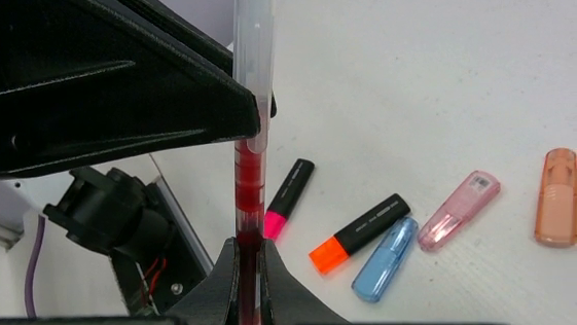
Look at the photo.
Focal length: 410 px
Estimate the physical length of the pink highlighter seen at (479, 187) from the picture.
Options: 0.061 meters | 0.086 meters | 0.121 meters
0.086 meters
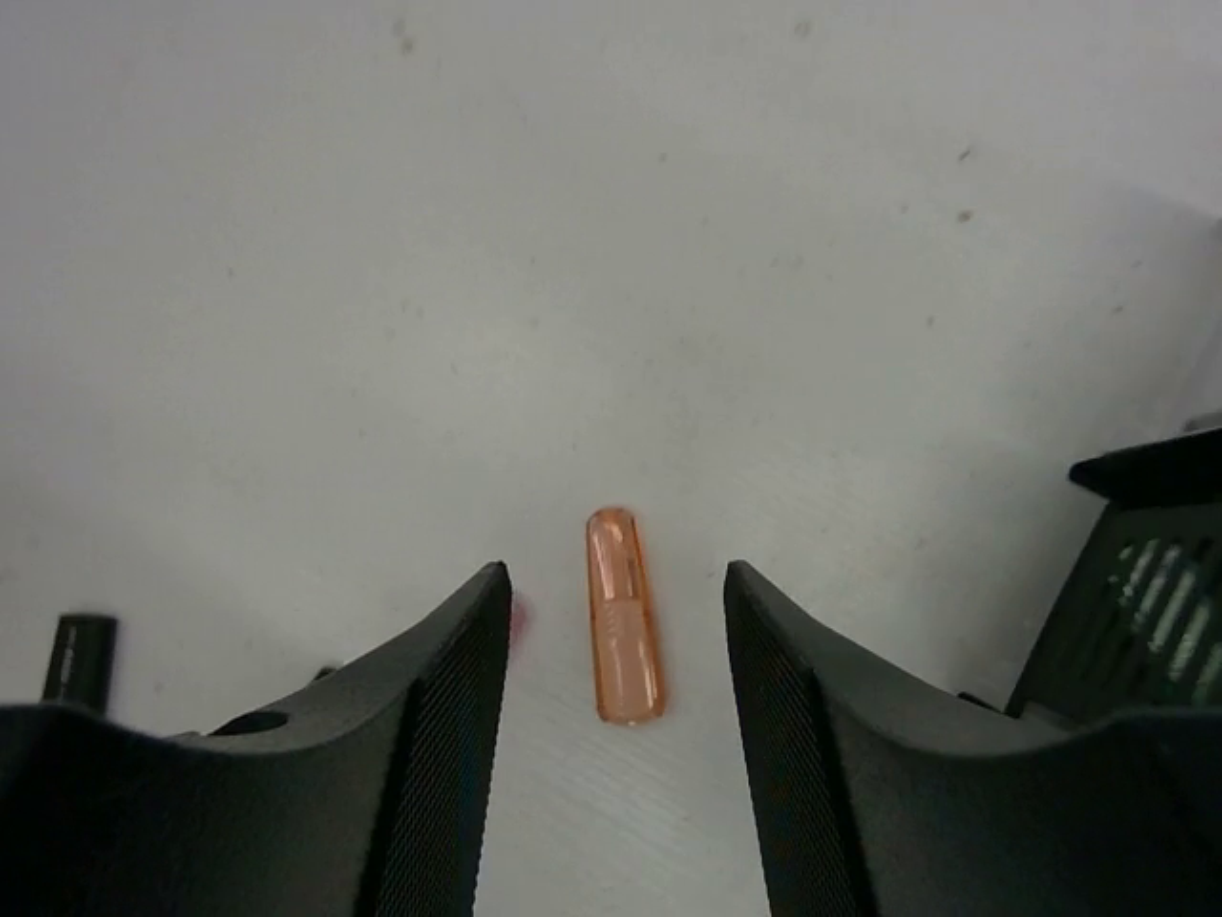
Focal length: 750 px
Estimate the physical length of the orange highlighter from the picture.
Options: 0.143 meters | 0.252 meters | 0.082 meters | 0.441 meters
0.082 meters
